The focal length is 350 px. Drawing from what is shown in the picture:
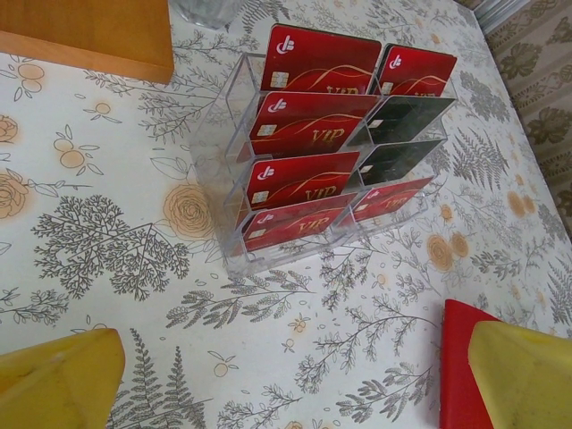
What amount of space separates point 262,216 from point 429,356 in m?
0.214

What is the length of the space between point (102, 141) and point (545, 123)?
0.717 m

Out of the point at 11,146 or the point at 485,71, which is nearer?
the point at 11,146

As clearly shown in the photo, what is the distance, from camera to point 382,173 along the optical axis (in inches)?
11.63

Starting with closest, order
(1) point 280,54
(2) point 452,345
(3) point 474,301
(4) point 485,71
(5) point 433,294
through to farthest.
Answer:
(1) point 280,54
(2) point 452,345
(5) point 433,294
(3) point 474,301
(4) point 485,71

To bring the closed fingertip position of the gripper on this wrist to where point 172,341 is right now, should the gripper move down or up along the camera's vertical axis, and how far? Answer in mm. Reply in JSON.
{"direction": "down", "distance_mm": 40}

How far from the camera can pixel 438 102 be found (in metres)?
0.271

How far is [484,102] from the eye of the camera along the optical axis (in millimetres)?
554

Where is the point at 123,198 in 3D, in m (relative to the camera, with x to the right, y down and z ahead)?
(-0.103, -0.010, 0.216)

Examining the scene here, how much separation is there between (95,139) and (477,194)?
432 millimetres

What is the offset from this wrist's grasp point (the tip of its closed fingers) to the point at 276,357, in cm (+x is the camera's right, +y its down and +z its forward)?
(-1.0, 6.2, 14.1)

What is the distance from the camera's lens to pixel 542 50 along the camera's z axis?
62.4cm

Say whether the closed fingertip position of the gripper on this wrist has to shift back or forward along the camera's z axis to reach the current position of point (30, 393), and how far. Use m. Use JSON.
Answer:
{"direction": "back", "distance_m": 0.030}

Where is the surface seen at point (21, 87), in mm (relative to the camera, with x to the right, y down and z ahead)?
(-161, -77, 206)

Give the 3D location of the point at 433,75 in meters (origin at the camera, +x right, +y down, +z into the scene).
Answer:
(0.113, -0.109, 0.270)

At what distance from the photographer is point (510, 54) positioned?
0.667 metres

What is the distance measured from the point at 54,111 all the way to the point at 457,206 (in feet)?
1.314

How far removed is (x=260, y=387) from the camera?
0.728 ft

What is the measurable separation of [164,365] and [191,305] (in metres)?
0.037

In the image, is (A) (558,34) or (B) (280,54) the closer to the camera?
(B) (280,54)

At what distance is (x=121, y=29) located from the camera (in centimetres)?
23.4

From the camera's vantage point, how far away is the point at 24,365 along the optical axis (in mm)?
71

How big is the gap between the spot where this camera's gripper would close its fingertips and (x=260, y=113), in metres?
0.128

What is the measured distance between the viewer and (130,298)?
0.200m

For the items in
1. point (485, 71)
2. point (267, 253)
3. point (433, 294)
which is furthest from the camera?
point (485, 71)

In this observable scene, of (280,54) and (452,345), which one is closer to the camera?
(280,54)

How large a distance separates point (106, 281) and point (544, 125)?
0.735 meters
